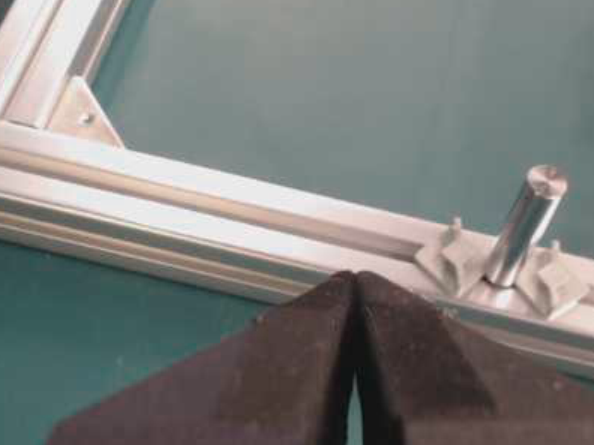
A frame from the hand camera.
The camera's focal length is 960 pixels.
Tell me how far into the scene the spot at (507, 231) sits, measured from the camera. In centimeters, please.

around 29.8 centimeters

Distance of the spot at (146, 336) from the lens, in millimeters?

around 326 millimeters

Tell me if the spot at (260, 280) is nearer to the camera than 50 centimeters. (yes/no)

yes

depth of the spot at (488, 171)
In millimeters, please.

around 378 millimeters

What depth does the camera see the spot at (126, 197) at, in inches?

around 12.8 inches

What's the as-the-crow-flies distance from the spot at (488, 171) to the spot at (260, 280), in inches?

around 4.3 inches

